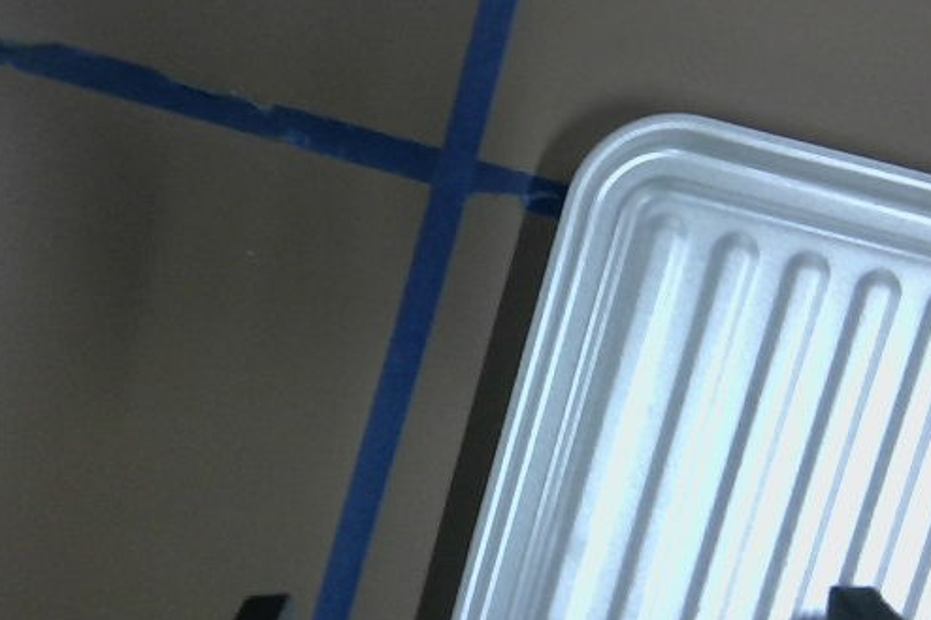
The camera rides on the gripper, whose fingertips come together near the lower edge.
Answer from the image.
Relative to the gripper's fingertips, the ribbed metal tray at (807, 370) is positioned 3.0 inches right, 1.1 inches up and 3.4 inches forward.
